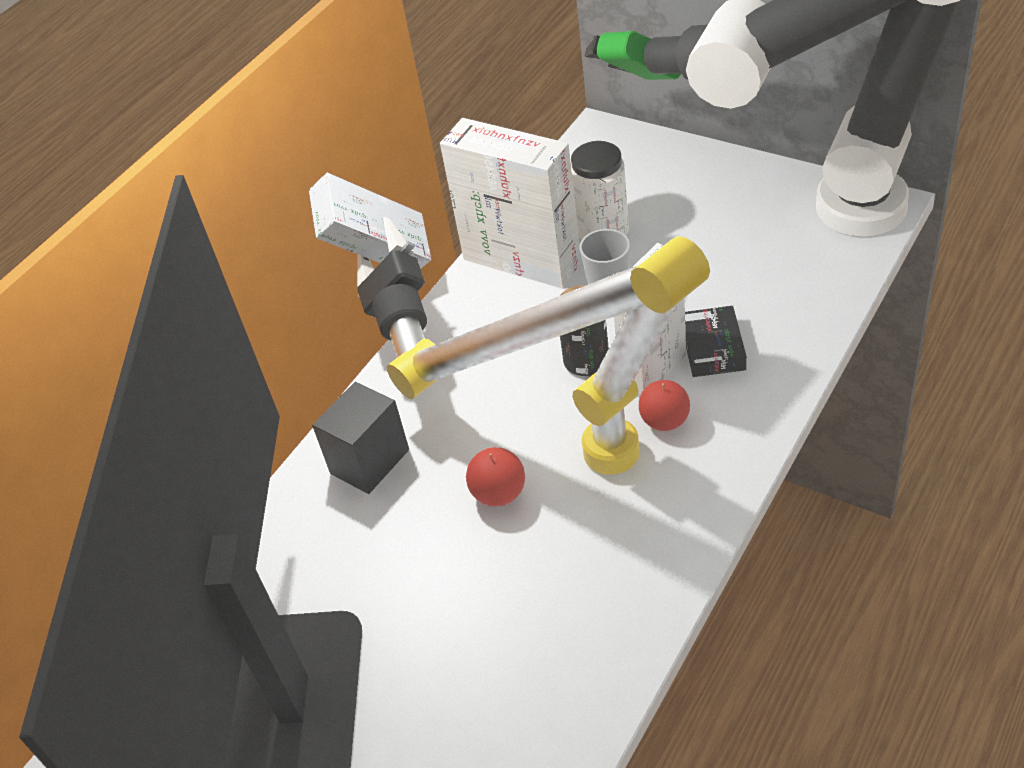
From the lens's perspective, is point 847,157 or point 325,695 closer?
point 325,695

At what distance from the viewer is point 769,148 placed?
6.296 feet

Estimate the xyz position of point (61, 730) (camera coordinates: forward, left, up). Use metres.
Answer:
(0.848, 0.304, -0.234)

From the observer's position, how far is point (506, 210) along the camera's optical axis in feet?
5.562

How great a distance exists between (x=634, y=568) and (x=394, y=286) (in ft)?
1.548

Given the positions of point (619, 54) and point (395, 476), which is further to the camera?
point (619, 54)

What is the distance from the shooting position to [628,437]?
151.6 centimetres

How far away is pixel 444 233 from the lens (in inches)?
96.72

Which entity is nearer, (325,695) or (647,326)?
(647,326)

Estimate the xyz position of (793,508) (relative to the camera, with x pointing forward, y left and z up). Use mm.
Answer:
(2436, -547, -242)

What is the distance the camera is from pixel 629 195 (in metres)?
1.871

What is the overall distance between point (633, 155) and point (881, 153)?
16.38 inches

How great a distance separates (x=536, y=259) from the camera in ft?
5.698

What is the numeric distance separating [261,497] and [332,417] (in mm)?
188

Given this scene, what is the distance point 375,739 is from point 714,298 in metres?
0.749

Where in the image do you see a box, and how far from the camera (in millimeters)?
(714, 341), 1614 millimeters

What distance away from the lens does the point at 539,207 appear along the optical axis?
1658 millimetres

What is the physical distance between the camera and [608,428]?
58.20 inches
